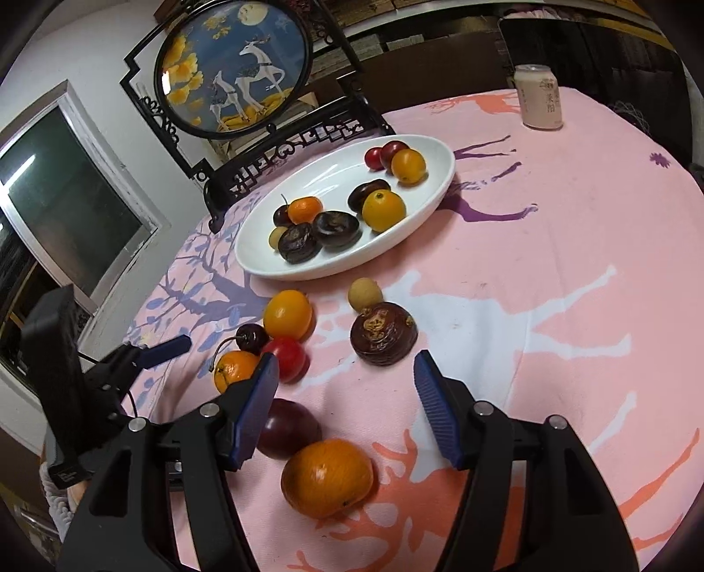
> checking depth order, the point at [255, 496] or the point at [330, 97] nearer the camera?
the point at [255, 496]
> How far back is the point at [131, 348] relative to the point at [336, 447], as seen by the camera?
7.5 centimeters
> Distance of the point at [502, 220] from the lens?
18.8 centimeters
> How far from the point at [131, 348] is the point at [255, 496]?
16.9 centimeters
> Where along the depth axis is the point at [298, 100], counting from the camera?
101.1 centimeters
> Range to the point at [388, 489]?
11.0 centimeters
